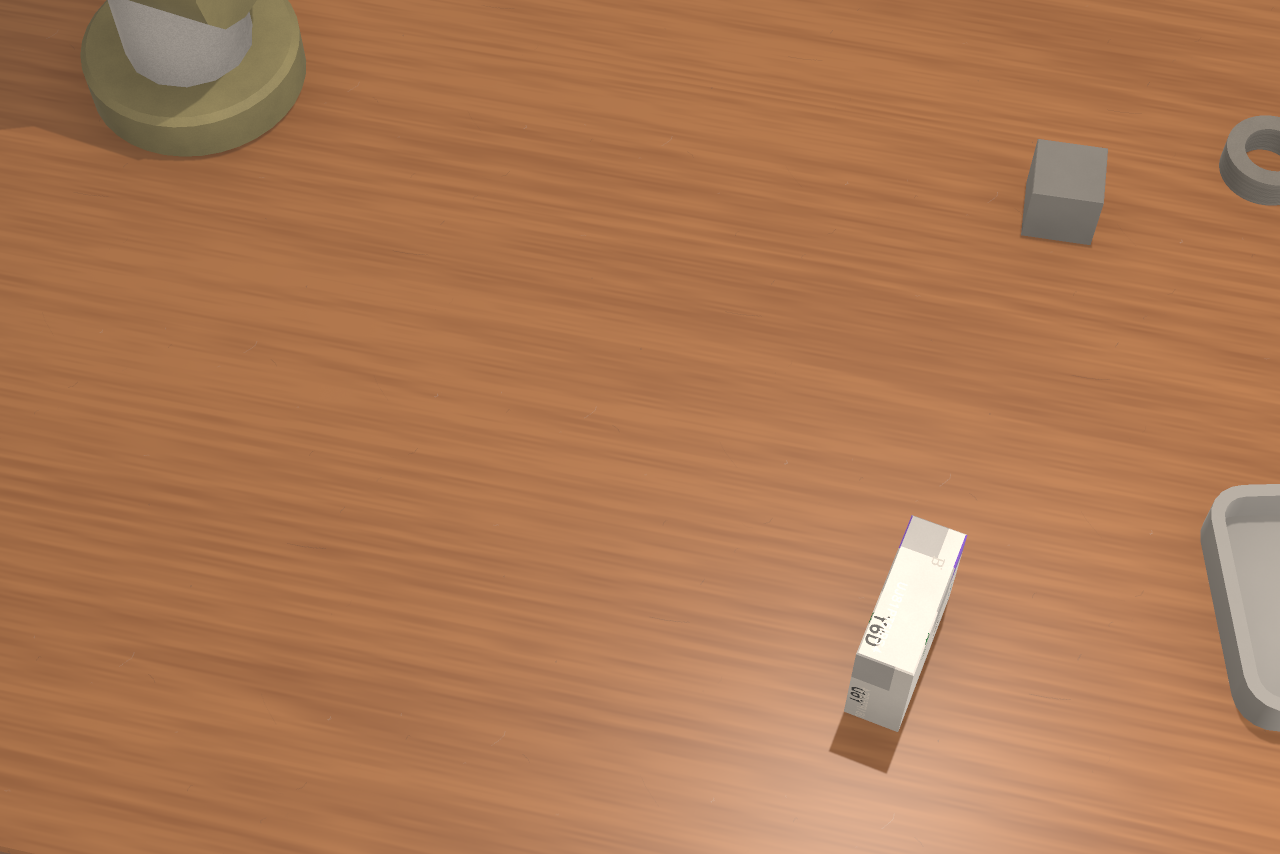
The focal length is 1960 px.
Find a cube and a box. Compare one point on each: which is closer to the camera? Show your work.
Cube: pixel (1064, 191), depth ≈ 111.5 cm
Box: pixel (904, 623), depth ≈ 94.1 cm
Comparison: 94.1 < 111.5
Closer to the camera: box
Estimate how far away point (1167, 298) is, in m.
1.125
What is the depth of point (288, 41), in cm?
118.3
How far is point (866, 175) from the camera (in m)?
1.173
